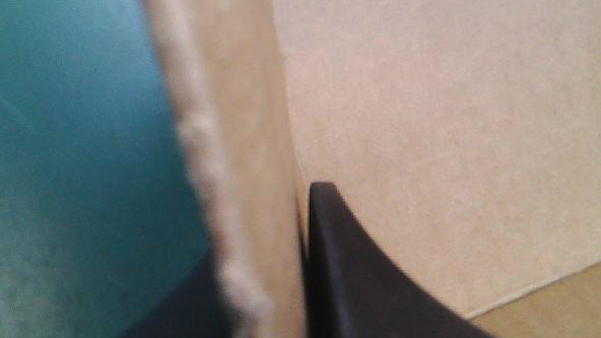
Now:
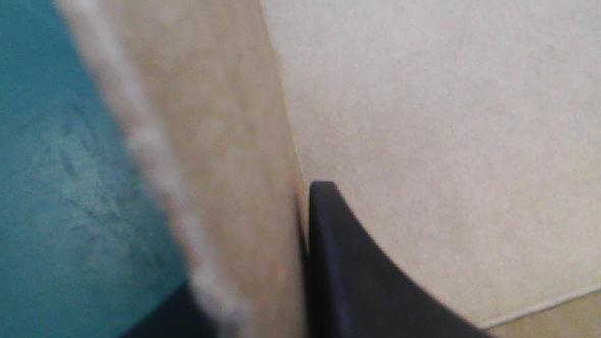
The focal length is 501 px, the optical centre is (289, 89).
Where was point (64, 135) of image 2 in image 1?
[11, 194]
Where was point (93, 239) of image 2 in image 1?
[24, 280]
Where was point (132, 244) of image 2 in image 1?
[55, 284]
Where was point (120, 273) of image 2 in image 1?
[43, 310]
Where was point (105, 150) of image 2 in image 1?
[42, 206]
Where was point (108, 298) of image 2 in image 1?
[30, 333]
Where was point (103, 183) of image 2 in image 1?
[37, 233]
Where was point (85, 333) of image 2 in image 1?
out of view
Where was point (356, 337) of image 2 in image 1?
on the gripper
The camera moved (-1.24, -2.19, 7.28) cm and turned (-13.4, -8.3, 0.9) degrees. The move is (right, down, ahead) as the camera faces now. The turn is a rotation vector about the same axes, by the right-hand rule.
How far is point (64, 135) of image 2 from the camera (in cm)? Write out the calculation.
In image 1: (11, 194)
Lens distortion: small
Corrected for the turn = (11, 194) rotated by (13.4, 8.3, -0.9) degrees = (105, 76)
Parallax in y = 76 - 135 = -59 px
Pixels from centre = 76 - 89 = -13 px
Depth = (focal length * move down - pixels from centre * move ahead) / parallax = (501 * (-2.19) - (-13) * 7.28) / (-59) = (-1097.19 - (-94.64)) / (-59) = -1002.55 / (-59) = 17.0 cm
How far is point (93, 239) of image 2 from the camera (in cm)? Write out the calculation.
In image 1: (24, 280)
Lens distortion: small
Corrected for the turn = (24, 280) rotated by (13.4, 8.3, -0.9) degrees = (125, 150)
Parallax in y = 150 - 239 = -89 px
Pixels from centre = 150 - 89 = 61 px
Depth = (focal length * move down - pixels from centre * move ahead) / parallax = (501 * (-2.19) - 61 * 7.28) / (-89) = (-1097.19 - 444.08) / (-89) = -1541.27 / (-89) = 17.3 cm
